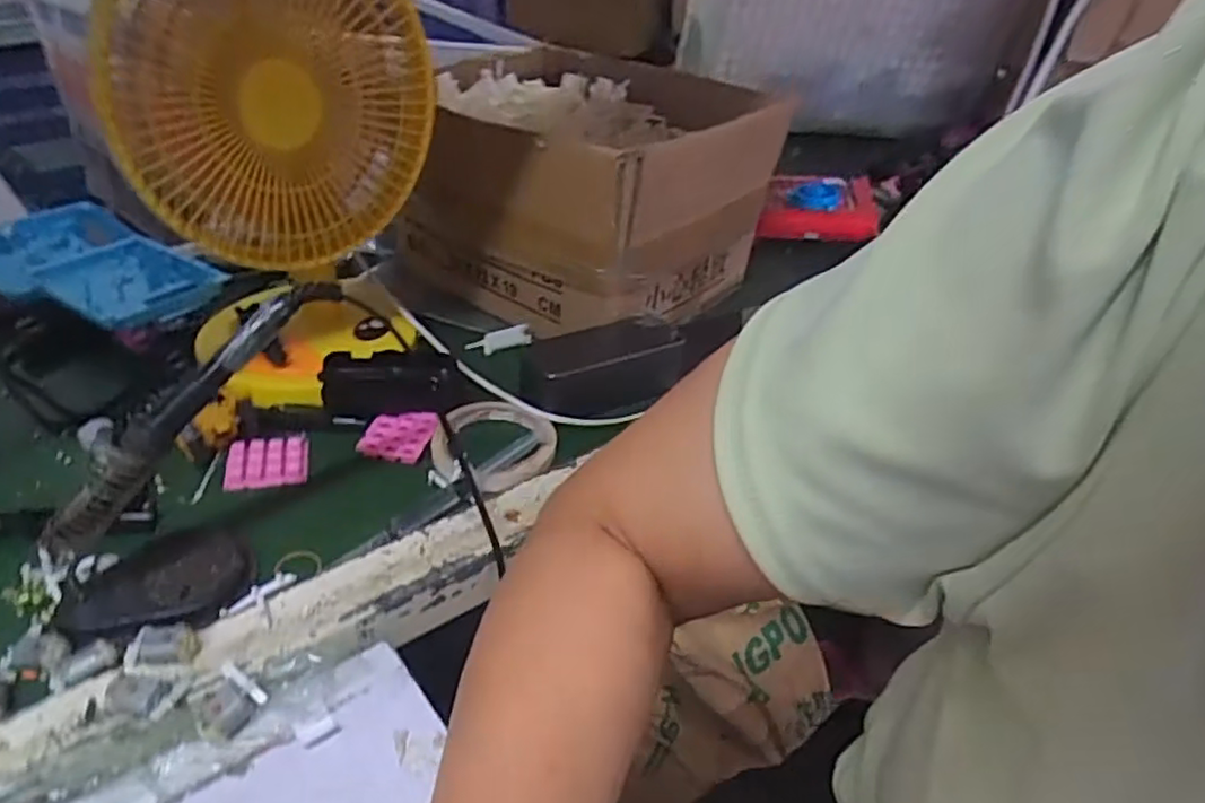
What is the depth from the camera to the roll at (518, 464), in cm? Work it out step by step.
Edges: (430, 448), (556, 448)
Physical span across the view ≈ 9.6 cm
Span in pixels = 556 - 430 = 126 px
Focal length ≈ 730 px
Distance from the camera = focal length * physical span / span in pixels = 730 * 9.6 / 126 = 55.6 cm
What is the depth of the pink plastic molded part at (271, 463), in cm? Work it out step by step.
Edges: (224, 467), (309, 461)
Physical span across the view ≈ 6.4 cm
Span in pixels = sqrt((309 - 224)^2 + (467 - 461)^2) = 85 px
Distance from the camera = focal length * physical span / span in pixels = 730 * 6.4 / 85 = 55.0 cm
